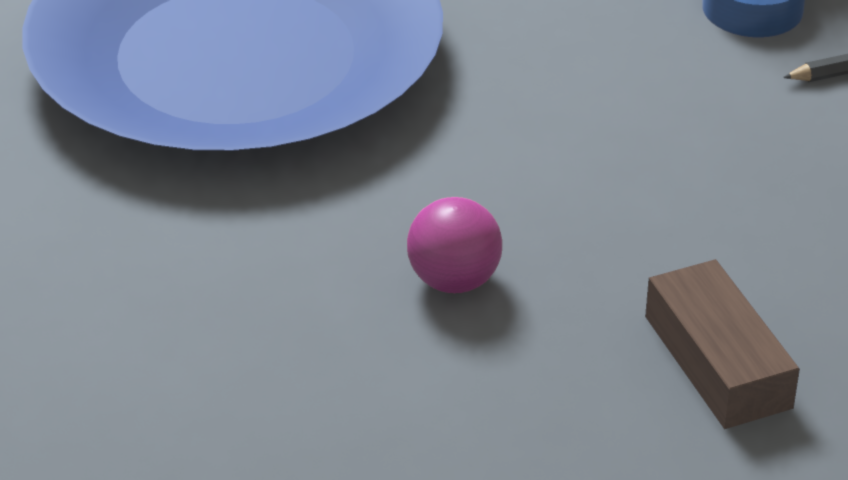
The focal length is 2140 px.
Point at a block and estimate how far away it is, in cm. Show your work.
Pixel: (721, 344)
Edge pixels: (672, 271), (772, 414)
Span in the image = √((772 − 672)² + (414 − 271)²) = 174 px
Actual span ≈ 7.3 cm
Distance from the camera = focal length × actual span / span in the image = 2140 × 7.3 / 174 = 89.8 cm
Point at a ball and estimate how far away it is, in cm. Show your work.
Pixel: (454, 245)
Edge pixels: (407, 245), (502, 245)
Span in the image = 502 − 407 = 95 px
Actual span ≈ 3.9 cm
Distance from the camera = focal length × actual span / span in the image = 2140 × 3.9 / 95 = 87.9 cm
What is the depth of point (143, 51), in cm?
101.8
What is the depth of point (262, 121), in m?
0.975
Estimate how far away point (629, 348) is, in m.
0.867
